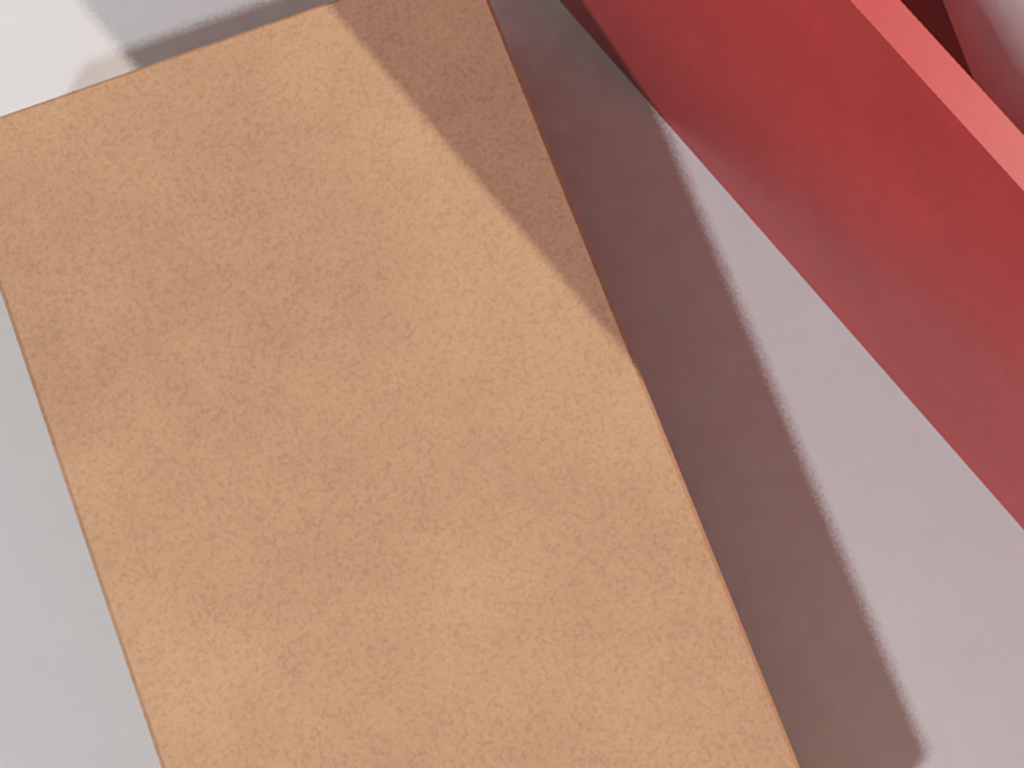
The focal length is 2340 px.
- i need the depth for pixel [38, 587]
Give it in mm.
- 465mm
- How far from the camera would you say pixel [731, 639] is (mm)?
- 416mm
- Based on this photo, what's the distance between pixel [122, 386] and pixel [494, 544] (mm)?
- 74mm
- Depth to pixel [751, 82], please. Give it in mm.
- 430mm
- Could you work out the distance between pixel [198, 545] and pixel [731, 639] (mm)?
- 97mm
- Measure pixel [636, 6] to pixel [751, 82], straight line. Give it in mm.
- 38mm
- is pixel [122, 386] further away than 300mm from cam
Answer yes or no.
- yes
